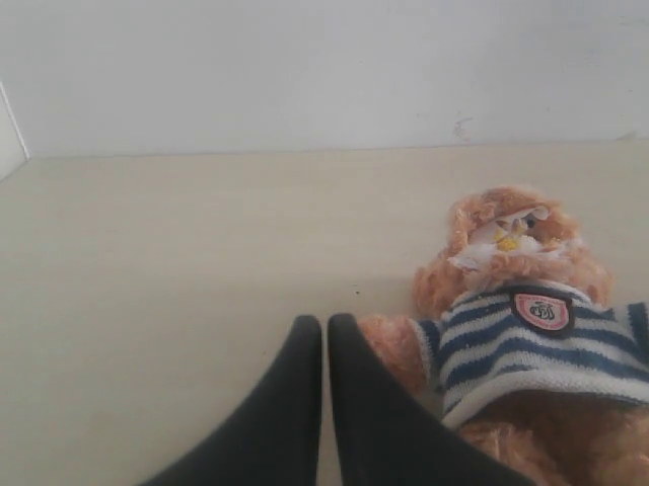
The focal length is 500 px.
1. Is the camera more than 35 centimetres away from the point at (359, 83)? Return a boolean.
True
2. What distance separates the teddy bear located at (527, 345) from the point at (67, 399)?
30.0 centimetres.
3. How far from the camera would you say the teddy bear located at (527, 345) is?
25.1 centimetres.
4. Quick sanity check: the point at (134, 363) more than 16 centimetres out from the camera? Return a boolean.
True
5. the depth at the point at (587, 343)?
25.3 centimetres.
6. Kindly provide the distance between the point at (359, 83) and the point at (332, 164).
10.8 centimetres.
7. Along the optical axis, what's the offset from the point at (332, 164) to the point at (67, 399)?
-30.2 centimetres.
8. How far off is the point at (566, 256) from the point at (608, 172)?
33.9 centimetres.
